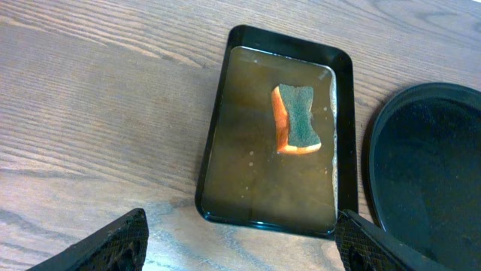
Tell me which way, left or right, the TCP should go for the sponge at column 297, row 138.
Right

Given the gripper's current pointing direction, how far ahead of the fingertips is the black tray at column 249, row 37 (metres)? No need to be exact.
Roughly 0.31 metres

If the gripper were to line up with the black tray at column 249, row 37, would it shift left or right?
Right

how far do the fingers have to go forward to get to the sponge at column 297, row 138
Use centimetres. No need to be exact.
Roughly 20 centimetres

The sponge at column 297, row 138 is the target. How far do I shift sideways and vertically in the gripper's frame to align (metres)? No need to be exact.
0.07 metres right and 0.07 metres down

